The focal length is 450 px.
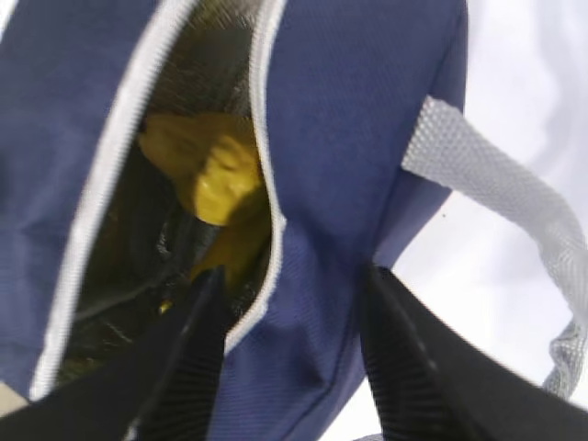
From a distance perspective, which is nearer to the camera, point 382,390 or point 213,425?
point 382,390

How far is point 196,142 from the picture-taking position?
25.9 centimetres

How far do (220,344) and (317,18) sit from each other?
0.090 metres

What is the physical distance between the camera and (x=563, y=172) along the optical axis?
303mm

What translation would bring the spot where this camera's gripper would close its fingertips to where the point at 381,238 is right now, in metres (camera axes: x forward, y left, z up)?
(0.006, -0.025, 0.016)

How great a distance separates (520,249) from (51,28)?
297mm

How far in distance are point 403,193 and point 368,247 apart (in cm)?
1.8

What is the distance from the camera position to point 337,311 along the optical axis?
0.131 meters

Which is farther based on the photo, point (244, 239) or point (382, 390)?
point (244, 239)

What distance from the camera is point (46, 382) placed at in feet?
0.532

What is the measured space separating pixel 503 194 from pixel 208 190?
175 millimetres

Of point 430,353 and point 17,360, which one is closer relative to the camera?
point 430,353

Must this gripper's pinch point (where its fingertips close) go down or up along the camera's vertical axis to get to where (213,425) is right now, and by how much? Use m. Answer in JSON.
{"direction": "down", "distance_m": 0.052}

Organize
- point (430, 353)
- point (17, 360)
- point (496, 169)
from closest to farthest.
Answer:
point (430, 353) < point (496, 169) < point (17, 360)

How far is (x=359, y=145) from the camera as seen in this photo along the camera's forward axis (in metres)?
0.122

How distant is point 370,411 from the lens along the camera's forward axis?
334 millimetres

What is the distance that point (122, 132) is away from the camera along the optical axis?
0.136 metres

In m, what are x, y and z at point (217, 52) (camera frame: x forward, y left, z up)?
(0.321, 0.056, 0.107)

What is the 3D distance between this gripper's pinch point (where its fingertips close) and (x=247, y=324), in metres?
0.049

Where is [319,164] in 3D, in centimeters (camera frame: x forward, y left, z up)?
(12.7, -0.7, 1.1)

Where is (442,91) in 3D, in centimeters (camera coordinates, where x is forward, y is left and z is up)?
(12.0, -3.9, 3.0)

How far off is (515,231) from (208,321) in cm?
27.1

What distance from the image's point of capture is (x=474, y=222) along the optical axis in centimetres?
31.8

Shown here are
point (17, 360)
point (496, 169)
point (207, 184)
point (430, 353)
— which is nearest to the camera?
point (430, 353)

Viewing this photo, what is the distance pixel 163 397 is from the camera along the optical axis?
68mm

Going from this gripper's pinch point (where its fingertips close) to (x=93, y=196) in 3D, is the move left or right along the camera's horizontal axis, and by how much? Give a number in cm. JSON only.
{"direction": "left", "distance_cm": 6.2}
